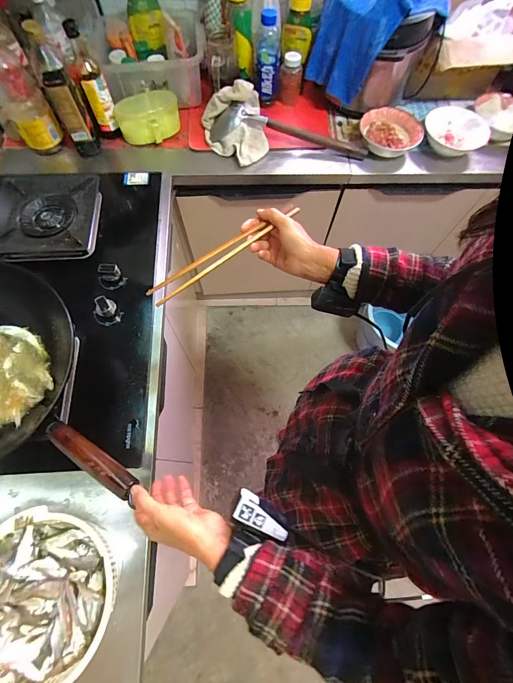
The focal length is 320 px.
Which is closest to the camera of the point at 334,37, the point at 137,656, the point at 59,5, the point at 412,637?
the point at 412,637

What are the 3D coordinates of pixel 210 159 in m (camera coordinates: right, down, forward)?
(-0.123, -0.489, 0.870)

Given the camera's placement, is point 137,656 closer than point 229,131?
Yes

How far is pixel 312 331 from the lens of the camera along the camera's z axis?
4.732ft

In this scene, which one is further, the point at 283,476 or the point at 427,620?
the point at 283,476

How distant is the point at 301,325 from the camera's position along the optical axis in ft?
4.753

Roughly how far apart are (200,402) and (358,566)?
3.148 ft

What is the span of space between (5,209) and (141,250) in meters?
0.635

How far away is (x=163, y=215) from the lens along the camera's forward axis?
0.797m

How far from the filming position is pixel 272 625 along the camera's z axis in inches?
11.89

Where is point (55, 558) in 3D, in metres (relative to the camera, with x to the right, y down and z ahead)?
(-0.279, 0.302, 0.450)

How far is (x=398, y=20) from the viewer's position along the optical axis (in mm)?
712

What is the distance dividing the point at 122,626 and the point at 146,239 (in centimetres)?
121.3

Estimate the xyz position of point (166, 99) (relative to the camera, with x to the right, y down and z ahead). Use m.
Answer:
(-0.233, -0.626, 0.837)

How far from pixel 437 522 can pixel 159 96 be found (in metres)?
1.034

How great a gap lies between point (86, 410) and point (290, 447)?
38.6 centimetres

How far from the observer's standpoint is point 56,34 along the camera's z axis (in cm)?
80.8

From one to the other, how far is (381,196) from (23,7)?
102.6 centimetres

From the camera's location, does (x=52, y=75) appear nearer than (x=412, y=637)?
No

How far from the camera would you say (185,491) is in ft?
1.467

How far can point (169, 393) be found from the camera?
128.3 cm

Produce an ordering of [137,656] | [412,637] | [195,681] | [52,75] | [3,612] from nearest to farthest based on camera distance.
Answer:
[412,637]
[3,612]
[137,656]
[52,75]
[195,681]

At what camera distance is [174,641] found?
3.447 ft
